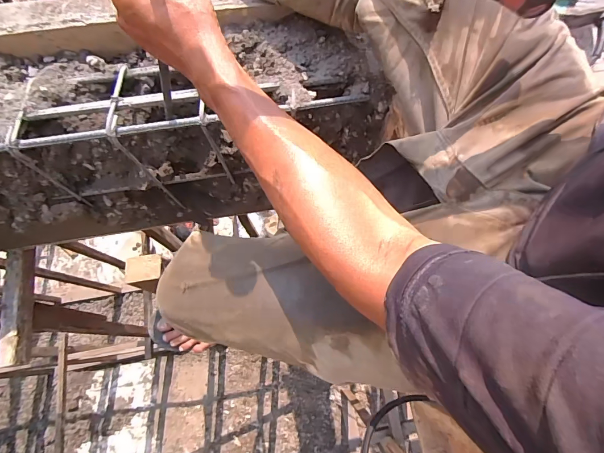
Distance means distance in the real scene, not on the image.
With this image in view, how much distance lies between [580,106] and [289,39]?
1.474 ft

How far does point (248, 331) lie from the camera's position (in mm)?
368

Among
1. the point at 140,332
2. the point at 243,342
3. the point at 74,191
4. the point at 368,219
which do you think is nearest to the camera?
the point at 368,219

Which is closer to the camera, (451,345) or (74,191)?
(451,345)

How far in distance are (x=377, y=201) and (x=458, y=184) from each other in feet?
0.47

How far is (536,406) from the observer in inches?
5.29

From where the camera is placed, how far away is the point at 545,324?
0.476ft

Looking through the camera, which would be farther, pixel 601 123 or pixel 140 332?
pixel 140 332

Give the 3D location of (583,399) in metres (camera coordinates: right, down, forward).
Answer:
(0.102, 0.063, 0.125)

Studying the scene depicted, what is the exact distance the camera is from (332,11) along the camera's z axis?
1.748 feet

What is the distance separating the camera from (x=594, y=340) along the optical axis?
5.23 inches

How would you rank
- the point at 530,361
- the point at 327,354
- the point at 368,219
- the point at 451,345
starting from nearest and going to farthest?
the point at 530,361 → the point at 451,345 → the point at 368,219 → the point at 327,354

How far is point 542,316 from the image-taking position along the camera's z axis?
0.489ft

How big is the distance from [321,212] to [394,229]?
2.21 inches

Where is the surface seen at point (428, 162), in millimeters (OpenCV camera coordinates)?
(142, -71, 388)

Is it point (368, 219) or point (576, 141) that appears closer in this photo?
point (368, 219)

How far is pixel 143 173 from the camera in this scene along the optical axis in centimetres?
69.9

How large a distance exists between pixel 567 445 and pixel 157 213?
0.87 meters

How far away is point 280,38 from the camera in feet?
2.03

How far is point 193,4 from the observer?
310 mm

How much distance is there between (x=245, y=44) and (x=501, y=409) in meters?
0.64

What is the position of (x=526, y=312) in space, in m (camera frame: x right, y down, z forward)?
(0.100, 0.038, 0.154)

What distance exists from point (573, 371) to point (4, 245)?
1.05 m
